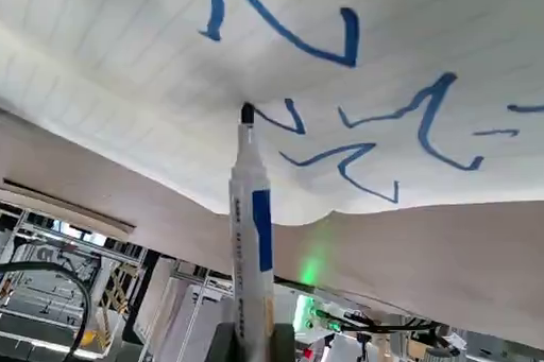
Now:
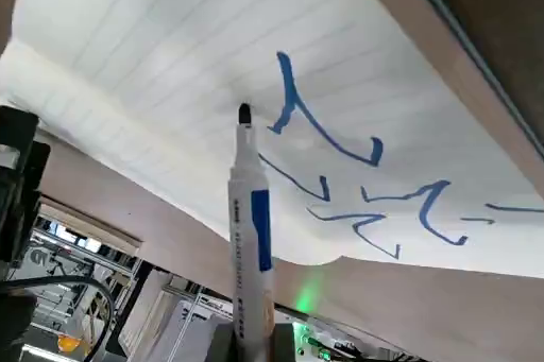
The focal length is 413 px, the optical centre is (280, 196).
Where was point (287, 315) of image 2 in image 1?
[292, 289]
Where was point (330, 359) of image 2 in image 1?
[341, 329]
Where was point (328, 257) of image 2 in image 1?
[318, 214]
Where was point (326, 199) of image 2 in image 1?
[300, 131]
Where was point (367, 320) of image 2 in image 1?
[373, 285]
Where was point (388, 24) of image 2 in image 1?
out of view
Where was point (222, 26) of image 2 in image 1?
out of view
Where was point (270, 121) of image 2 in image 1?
[201, 21]
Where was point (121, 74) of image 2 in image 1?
out of view
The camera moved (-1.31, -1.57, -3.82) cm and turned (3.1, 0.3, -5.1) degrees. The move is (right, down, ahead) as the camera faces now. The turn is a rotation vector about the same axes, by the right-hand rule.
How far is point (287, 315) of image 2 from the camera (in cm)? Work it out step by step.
Match in image 1: (292, 289)
Lens distortion: small
Corrected for the turn = (292, 289) rotated by (-3.1, -0.3, 5.1) degrees = (281, 313)
Disparity in x = 281 − 287 = -6 px, too small to triangulate
Depth ≈ 88.9 cm
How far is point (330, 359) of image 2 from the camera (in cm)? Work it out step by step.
Match in image 1: (341, 329)
Lens distortion: small
Corrected for the turn = (341, 329) rotated by (-3.1, -0.3, 5.1) degrees = (327, 359)
Disparity in x = 327 − 330 = -3 px, too small to triangulate
Depth ≈ 89.4 cm
